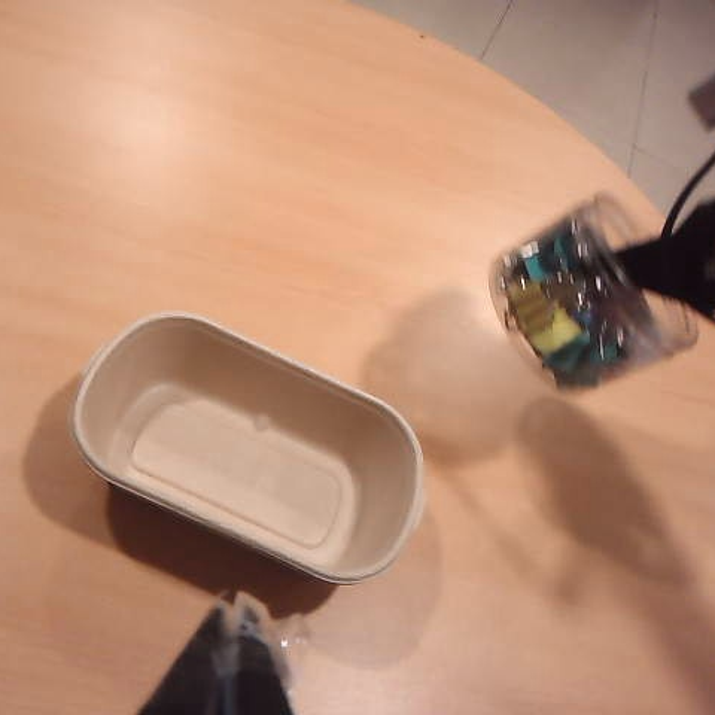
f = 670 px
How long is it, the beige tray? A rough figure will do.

Around 19 cm

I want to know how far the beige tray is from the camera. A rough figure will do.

Around 41 cm

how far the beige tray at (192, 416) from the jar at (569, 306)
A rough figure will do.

Around 22 cm

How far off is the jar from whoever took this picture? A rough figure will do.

Around 36 cm

